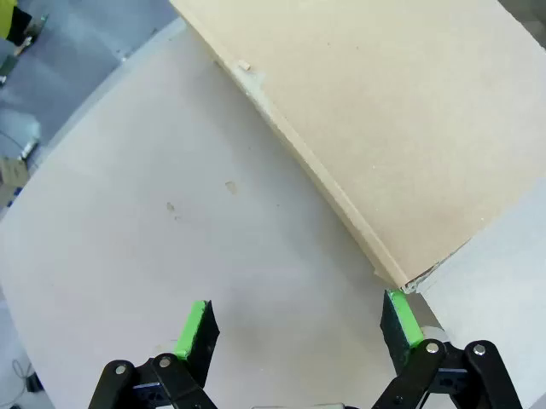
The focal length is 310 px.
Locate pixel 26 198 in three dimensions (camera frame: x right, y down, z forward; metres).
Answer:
(-0.330, -0.029, 0.306)

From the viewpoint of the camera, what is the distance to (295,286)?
236 millimetres

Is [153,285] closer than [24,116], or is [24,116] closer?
[153,285]

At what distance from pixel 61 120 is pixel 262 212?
1.739 metres

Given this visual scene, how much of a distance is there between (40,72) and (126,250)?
5.189ft

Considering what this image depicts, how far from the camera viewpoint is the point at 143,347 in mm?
255

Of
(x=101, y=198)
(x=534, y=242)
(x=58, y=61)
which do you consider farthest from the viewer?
(x=58, y=61)

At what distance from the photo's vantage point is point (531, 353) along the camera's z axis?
0.194 meters

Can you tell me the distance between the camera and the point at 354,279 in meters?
0.229

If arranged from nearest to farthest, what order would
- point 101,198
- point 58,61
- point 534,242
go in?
point 534,242
point 101,198
point 58,61

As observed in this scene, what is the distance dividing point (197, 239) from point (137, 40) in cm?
151.7

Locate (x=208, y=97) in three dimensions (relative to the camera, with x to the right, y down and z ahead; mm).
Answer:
(-65, -113, 265)

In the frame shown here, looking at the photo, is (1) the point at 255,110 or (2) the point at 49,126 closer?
(1) the point at 255,110

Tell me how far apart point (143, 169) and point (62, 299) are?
0.179 meters

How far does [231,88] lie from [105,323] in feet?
0.855

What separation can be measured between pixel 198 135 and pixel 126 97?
10.8 centimetres

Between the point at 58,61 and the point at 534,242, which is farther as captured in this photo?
the point at 58,61

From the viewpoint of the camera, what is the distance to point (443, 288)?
0.710 ft

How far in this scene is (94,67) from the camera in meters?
1.257

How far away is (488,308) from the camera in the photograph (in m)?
0.207

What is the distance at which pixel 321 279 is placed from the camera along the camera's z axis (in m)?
0.233

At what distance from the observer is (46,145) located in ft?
4.548

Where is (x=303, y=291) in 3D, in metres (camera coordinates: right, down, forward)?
(0.019, 0.056, 0.235)
